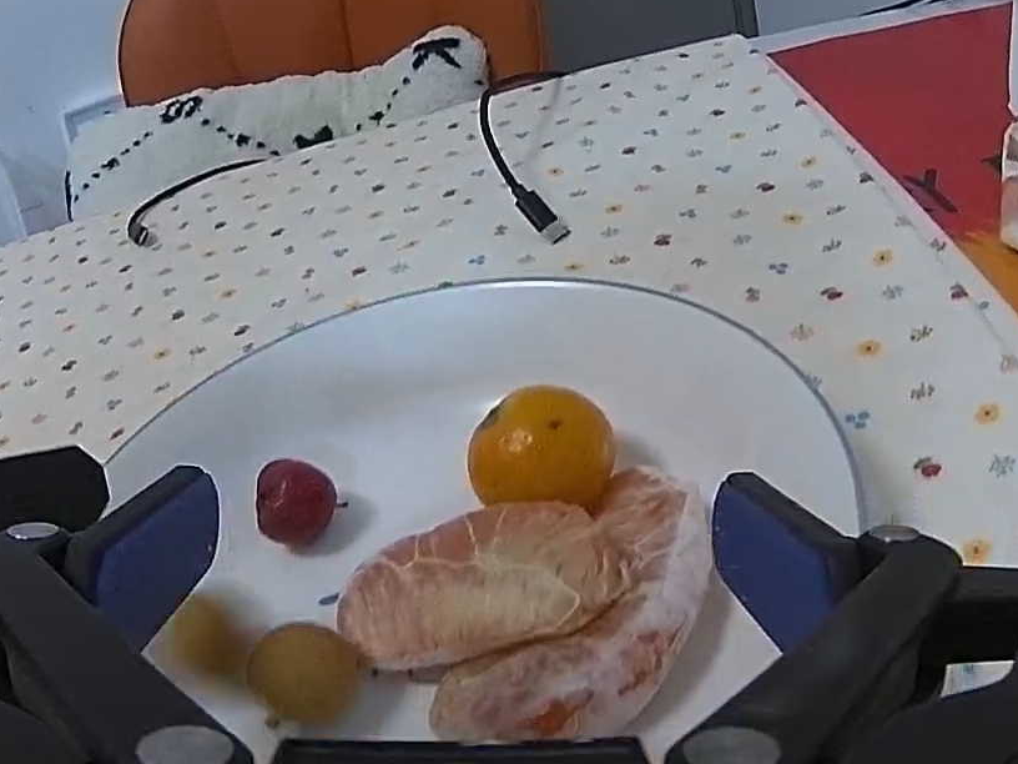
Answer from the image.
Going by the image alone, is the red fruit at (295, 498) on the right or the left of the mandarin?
Left.
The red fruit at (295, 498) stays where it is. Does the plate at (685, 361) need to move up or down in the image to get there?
Down.
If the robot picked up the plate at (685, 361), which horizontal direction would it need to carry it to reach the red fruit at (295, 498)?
Left.
